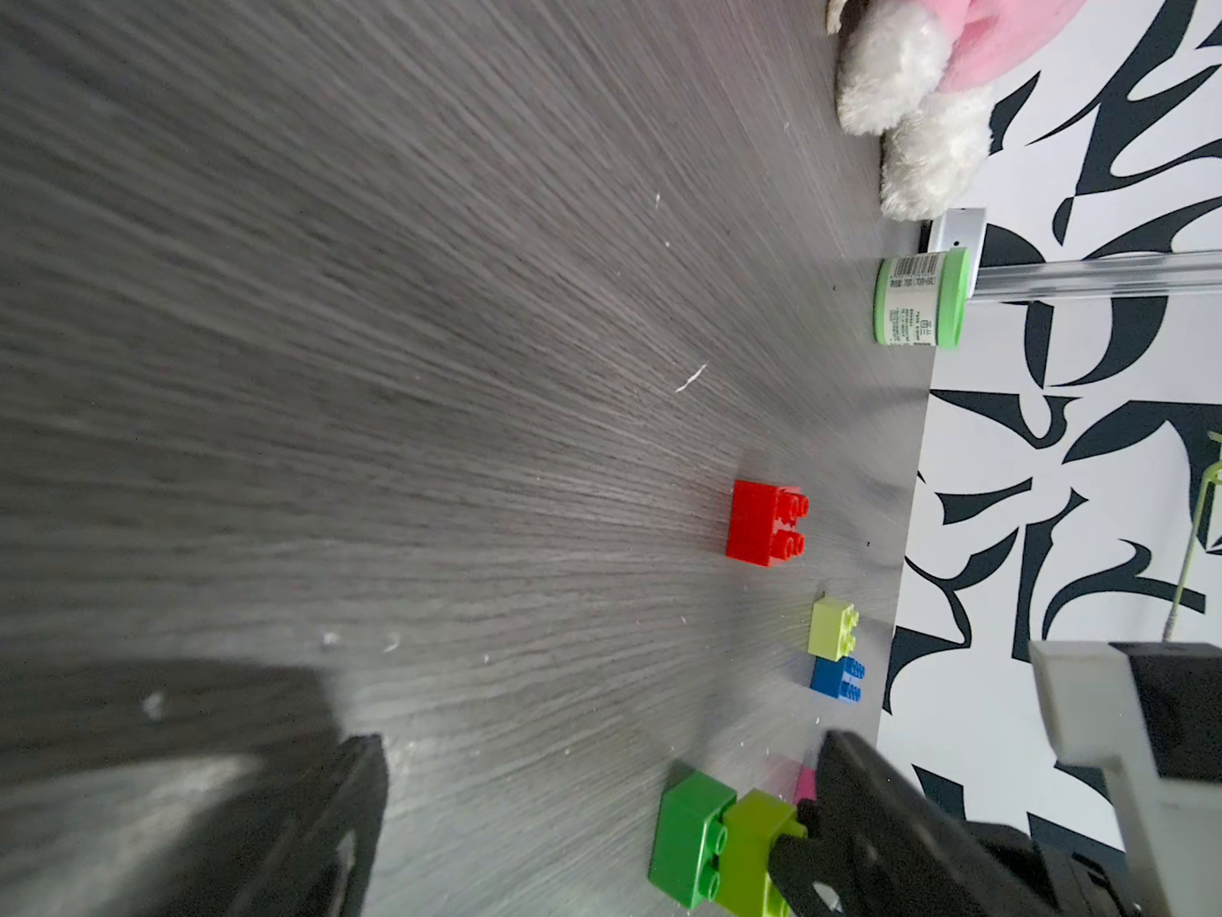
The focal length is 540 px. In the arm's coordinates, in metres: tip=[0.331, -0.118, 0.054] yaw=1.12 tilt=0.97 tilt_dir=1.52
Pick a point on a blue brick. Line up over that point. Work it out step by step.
Blue brick: at (832, 676)
Going straight down, the gripper lands at: (451, 692)
Gap right in the picture ≈ 0.311 m
Gap up in the picture ≈ -0.128 m, ignoring height (the point only appears above the landing spot because of the viewpoint)
Picture right, in the arm's axes = (cos(yaw), sin(yaw)) = (cos(1.12), sin(1.12)) = (0.436, 0.900)
Picture up, in the arm's axes = (-sin(yaw), cos(yaw)) = (-0.900, 0.436)
Move = gap right * picture right + gap up * picture up = 0.311 * (0.436, 0.900) + (-0.128) * (-0.900, 0.436) = (0.251, 0.224) m
Target = tip + move = (0.331, -0.118) + (0.251, 0.224) = (0.582, 0.106) m
Distance to move = sqrt(0.251^2 + 0.224^2) = 0.336 m
Lined up before moving (within 0.02 m)? 0.336 >= 0.02, so no
